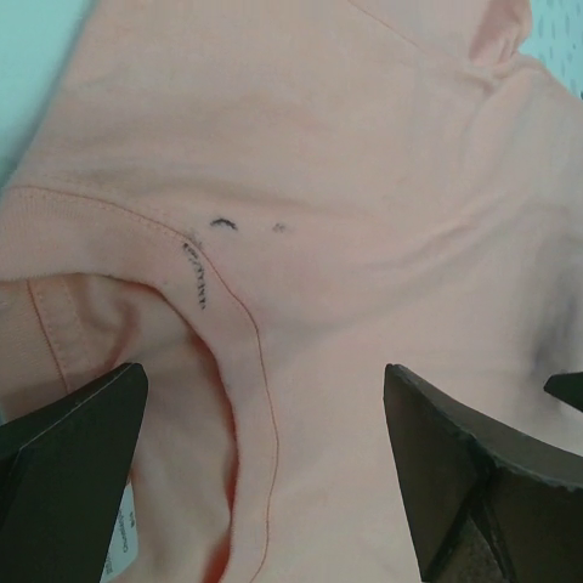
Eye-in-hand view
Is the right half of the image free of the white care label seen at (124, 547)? yes
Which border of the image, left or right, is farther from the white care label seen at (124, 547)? right
